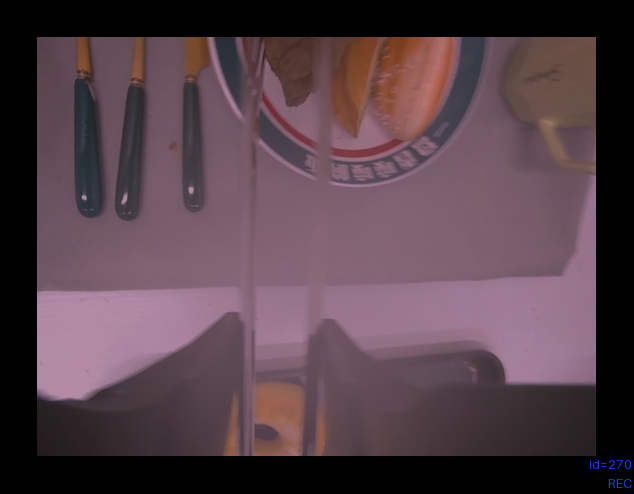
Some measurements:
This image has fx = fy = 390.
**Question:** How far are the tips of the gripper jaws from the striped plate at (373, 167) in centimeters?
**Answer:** 17.7 cm.

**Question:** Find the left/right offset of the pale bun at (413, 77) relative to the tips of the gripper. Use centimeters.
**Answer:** Right 8.2 cm.

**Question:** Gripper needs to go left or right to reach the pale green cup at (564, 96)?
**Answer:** Right.

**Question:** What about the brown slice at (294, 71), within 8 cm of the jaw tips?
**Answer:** No.

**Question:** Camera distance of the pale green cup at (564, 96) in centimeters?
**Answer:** 26.4 cm.

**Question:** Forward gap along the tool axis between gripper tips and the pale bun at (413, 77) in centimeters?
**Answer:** 18.2 cm.

